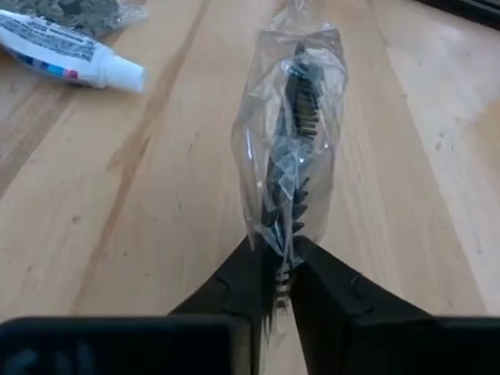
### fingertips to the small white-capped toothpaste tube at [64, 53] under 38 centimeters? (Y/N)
Y.

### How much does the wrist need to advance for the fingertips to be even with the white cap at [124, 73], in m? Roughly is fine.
Around 0.10 meters.

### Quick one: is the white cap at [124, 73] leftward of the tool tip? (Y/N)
Y.

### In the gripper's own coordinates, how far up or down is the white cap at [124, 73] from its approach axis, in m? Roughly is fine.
Up 0.05 meters.

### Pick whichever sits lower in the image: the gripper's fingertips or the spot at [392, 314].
The spot at [392, 314].

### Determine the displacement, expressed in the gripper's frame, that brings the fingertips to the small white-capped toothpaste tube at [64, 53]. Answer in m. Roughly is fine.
Left 0.10 meters, then up 0.06 meters, then forward 0.10 meters.

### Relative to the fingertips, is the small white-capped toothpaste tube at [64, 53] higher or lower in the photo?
Higher.

